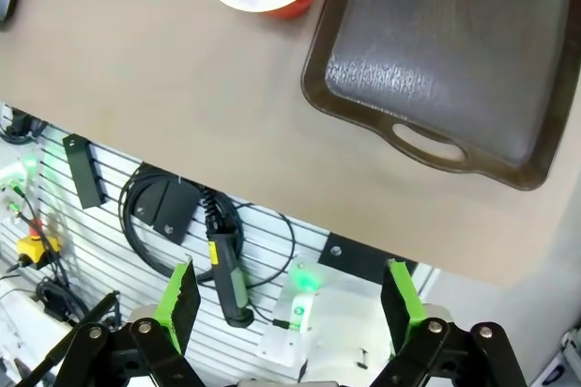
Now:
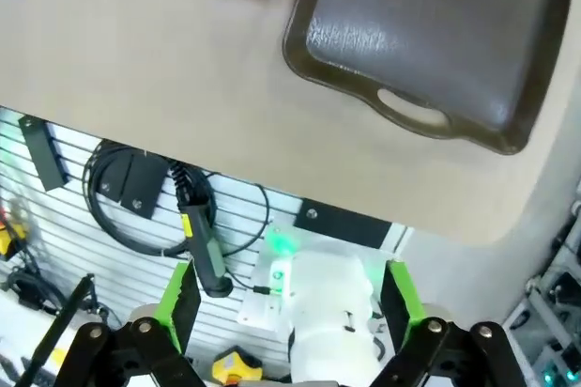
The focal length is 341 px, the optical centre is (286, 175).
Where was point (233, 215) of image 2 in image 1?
[259, 248]
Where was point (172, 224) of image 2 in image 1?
[200, 251]
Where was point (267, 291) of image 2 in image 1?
[287, 325]
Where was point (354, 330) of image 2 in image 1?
[366, 367]
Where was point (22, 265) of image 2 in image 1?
[53, 277]
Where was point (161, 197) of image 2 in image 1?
[192, 225]
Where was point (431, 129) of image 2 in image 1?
[446, 163]
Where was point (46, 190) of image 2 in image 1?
[83, 208]
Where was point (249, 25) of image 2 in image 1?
[273, 61]
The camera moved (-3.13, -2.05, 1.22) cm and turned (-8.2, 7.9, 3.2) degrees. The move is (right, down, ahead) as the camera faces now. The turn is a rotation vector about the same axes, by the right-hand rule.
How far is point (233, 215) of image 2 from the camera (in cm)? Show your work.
Same point in image 1: (259, 248)
Lens distortion: small
Without the rotation = (259, 248) rotated by (8.2, -7.9, -3.2) degrees = (215, 202)
Disparity in x = 215 - 233 = -18 px
Pixels from centre = 215 - 286 = -71 px
Depth = (focal length * move right - pixels from centre * move ahead) / disparity = (341 * (-3.13) - (-71) * 1.22) / (-18) = (-1067.33 - (-86.62)) / (-18) = -980.71 / (-18) = 54.5 cm
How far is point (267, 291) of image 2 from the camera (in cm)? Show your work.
Same point in image 1: (287, 325)
Lens distortion: too large to triangulate
Depth ~ 53.8 cm
